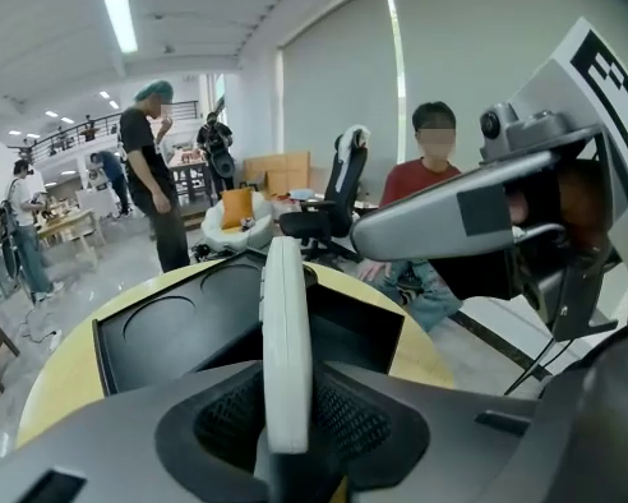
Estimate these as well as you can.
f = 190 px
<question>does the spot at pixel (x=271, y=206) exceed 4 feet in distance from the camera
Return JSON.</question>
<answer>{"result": true}</answer>
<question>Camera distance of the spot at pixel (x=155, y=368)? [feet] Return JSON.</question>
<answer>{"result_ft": 0.4}</answer>
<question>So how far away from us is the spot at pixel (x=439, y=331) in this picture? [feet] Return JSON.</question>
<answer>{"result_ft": 3.9}</answer>
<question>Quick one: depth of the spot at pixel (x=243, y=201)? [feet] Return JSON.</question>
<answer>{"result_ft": 7.5}</answer>
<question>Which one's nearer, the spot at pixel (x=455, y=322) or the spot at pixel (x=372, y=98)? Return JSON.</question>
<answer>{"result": "spot at pixel (x=455, y=322)"}</answer>
